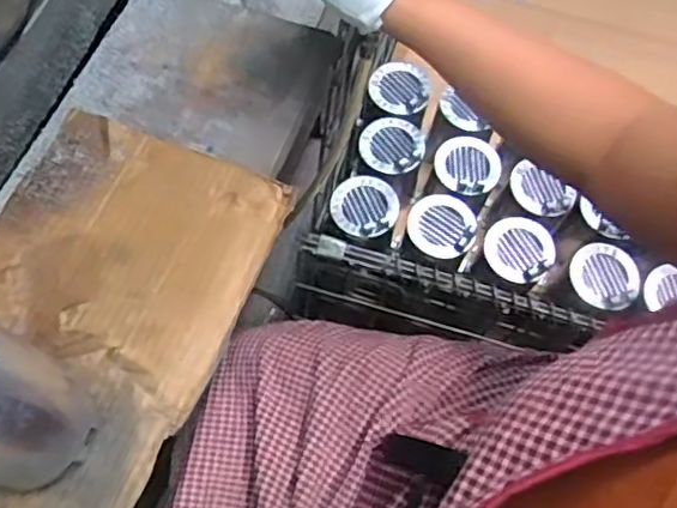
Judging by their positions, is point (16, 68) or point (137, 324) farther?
point (16, 68)

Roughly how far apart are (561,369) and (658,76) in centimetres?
92.8

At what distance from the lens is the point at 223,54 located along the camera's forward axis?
1.982 feet

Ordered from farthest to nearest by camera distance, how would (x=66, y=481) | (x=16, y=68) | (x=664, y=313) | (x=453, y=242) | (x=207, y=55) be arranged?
(x=453, y=242), (x=207, y=55), (x=16, y=68), (x=66, y=481), (x=664, y=313)

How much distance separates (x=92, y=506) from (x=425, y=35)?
401mm

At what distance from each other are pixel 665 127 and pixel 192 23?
16.25 inches

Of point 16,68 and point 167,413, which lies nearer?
point 167,413

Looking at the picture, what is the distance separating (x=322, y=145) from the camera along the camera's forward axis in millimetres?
717

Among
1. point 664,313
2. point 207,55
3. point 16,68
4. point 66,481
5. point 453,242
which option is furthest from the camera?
point 453,242

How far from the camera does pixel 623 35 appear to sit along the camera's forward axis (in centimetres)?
110.3

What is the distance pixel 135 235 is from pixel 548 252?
52.0 cm

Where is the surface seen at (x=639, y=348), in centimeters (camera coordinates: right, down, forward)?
(14.0, 4.4, 31.8)

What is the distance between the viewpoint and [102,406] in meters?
0.471

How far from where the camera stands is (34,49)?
567mm

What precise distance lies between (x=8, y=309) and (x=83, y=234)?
7.8 cm

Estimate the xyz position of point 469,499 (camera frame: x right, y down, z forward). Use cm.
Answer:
(6.5, 12.2, 33.9)

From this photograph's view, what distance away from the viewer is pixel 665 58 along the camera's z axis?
1.097 meters

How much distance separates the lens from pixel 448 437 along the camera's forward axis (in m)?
0.535

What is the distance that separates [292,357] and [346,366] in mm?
61

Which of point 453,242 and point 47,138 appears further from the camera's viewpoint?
point 453,242

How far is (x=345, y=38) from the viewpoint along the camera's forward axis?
520mm

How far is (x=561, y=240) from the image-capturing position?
92.2 cm

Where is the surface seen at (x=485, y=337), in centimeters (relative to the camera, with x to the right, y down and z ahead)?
(20.4, 11.5, 94.2)
